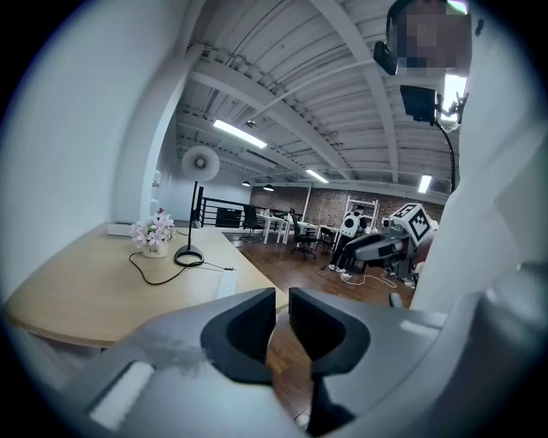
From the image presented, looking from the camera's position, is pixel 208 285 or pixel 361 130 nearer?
pixel 208 285

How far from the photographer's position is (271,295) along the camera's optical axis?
9.3 cm

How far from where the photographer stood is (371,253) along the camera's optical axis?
22.3 centimetres

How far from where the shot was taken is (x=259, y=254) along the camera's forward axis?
2705 millimetres

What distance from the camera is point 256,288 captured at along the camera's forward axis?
469 millimetres

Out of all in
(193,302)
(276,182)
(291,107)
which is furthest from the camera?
(276,182)

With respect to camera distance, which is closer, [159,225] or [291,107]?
[159,225]

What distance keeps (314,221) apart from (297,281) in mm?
2855

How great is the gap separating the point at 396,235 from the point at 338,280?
2.35 m

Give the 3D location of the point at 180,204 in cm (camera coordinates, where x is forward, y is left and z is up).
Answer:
(443.7, 375.6, 67.6)

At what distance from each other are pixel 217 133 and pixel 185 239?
10.871ft

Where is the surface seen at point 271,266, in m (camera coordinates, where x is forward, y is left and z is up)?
(2.279, 0.061, -0.829)

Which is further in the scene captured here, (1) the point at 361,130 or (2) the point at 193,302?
(1) the point at 361,130

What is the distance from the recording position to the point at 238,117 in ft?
7.34

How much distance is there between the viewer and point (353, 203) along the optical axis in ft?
11.90

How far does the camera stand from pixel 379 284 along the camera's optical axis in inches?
80.51

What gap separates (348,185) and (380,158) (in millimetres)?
1441

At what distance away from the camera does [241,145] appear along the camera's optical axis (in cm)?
330.5

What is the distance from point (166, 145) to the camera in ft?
7.75

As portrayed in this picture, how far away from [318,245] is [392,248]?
160.59 inches

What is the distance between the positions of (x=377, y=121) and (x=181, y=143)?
17.486ft

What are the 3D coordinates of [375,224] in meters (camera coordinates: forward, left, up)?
(3.114, -2.819, -0.099)

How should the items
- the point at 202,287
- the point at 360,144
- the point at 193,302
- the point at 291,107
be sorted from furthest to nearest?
the point at 360,144, the point at 291,107, the point at 202,287, the point at 193,302
